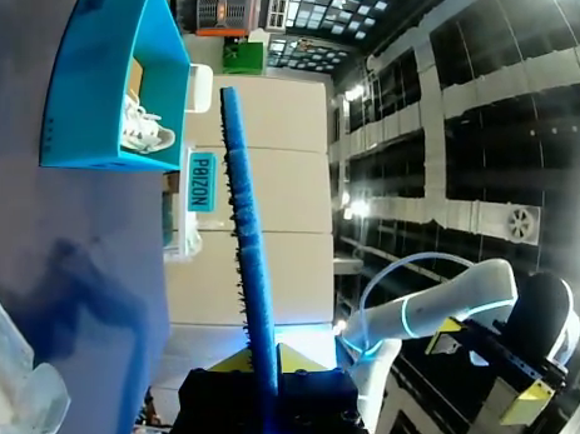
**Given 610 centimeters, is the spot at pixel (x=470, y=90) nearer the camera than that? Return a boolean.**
True

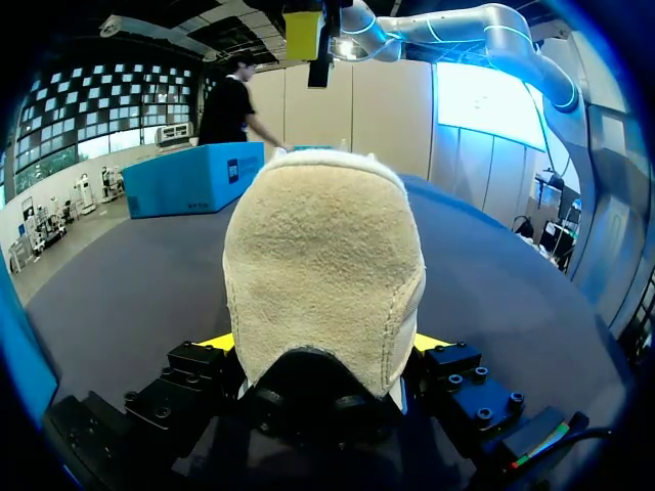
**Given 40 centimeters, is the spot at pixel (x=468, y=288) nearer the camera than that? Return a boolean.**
True

